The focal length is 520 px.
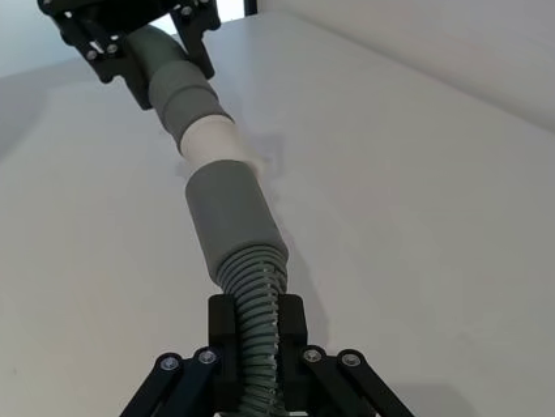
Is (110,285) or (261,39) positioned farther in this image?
(261,39)

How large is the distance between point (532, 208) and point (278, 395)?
323 millimetres

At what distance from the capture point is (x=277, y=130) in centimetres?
54.3

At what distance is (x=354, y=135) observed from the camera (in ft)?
1.698

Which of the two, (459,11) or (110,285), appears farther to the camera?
(459,11)

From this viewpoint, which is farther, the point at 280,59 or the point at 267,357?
the point at 280,59

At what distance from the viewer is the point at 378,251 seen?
38.7 centimetres

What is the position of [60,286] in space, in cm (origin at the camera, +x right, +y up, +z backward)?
(-16.9, -6.1, -38.4)

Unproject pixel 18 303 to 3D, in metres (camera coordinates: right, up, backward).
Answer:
(-0.199, -0.073, -0.374)

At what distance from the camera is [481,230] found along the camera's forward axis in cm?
39.2

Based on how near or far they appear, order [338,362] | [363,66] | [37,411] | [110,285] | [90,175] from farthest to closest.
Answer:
1. [363,66]
2. [90,175]
3. [110,285]
4. [37,411]
5. [338,362]

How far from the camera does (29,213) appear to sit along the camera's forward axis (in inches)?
18.34

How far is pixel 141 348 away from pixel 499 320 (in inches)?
9.05

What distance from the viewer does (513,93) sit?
0.536 meters

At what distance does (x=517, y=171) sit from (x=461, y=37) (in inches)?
7.63

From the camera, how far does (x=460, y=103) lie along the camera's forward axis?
1.778ft

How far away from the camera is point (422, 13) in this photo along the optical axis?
1.983 ft

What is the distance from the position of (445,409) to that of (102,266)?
0.881 ft

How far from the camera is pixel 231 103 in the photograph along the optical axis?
1.983 ft

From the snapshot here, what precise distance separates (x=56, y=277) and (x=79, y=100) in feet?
1.067

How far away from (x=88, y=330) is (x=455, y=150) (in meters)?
0.347

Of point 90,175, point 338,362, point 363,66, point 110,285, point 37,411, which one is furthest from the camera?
point 363,66

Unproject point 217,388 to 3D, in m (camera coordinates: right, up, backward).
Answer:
(-0.018, -0.053, -0.148)
